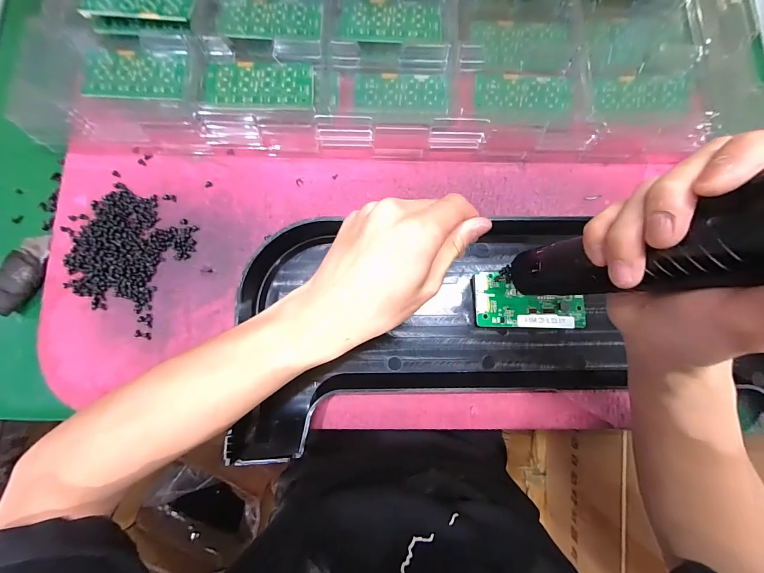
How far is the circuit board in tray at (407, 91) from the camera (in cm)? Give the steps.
Edge pixels: (353, 92), (448, 95)
Actual size ≈ 9.1 cm
Apparent size = √((448 − 353)² + (95 − 92)²) = 95 px
Focal length ≈ 350 px
Depth = focal length × actual size ÷ apparent size = 350 × 9.1 ÷ 95 = 33.5 cm
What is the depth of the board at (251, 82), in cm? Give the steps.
Edge pixels: (202, 85), (314, 85)
Actual size ≈ 10.0 cm
Apparent size = 314 − 202 = 112 px
Depth = focal length × actual size ÷ apparent size = 350 × 10.0 ÷ 112 = 31.2 cm
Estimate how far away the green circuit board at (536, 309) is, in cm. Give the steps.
Edge pixels: (473, 299), (584, 301)
Actual size ≈ 9.7 cm
Apparent size = √((584 − 473)² + (301 − 299)²) = 111 px
Depth = focal length × actual size ÷ apparent size = 350 × 9.7 ÷ 111 = 30.6 cm
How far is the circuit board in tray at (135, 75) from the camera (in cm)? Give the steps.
Edge pixels: (84, 72), (186, 78)
Actual size ≈ 9.3 cm
Apparent size = √((186 − 84)² + (78 − 72)²) = 102 px
Depth = focal length × actual size ÷ apparent size = 350 × 9.3 ÷ 102 = 31.9 cm
